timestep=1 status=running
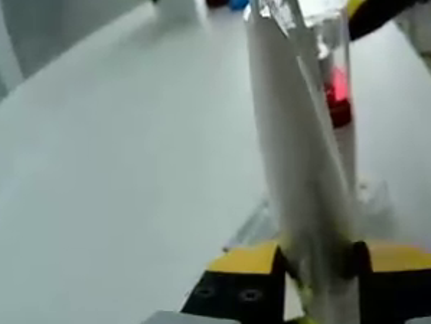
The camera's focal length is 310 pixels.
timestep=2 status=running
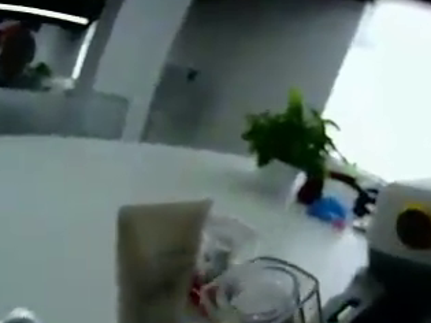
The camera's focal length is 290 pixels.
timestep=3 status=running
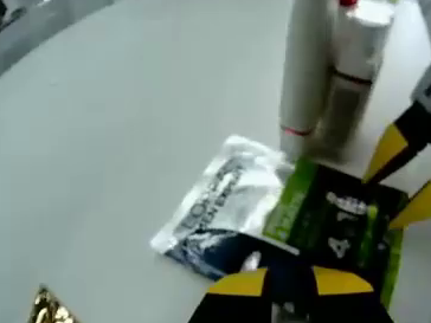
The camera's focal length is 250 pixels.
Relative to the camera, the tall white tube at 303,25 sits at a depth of 11.2 cm.
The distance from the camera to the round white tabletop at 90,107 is 30.3 cm.
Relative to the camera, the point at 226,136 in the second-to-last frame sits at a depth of 287.2 cm.
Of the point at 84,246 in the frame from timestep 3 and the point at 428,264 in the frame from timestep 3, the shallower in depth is the point at 428,264 in the frame from timestep 3.
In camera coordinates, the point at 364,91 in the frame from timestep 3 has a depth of 13.3 cm.
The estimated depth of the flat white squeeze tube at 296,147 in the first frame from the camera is 7.4 cm.
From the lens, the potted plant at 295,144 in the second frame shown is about 95.2 cm away.
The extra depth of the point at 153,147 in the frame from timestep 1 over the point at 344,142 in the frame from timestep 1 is 24.8 cm.
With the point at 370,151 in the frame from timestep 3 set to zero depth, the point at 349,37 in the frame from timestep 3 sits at -7.5 cm.
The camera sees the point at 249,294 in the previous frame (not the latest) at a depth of 8.1 cm.
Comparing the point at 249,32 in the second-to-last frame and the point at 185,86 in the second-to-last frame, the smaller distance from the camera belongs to the point at 249,32 in the second-to-last frame.
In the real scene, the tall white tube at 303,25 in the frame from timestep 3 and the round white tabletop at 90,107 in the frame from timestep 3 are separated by 28.6 cm, point to point.
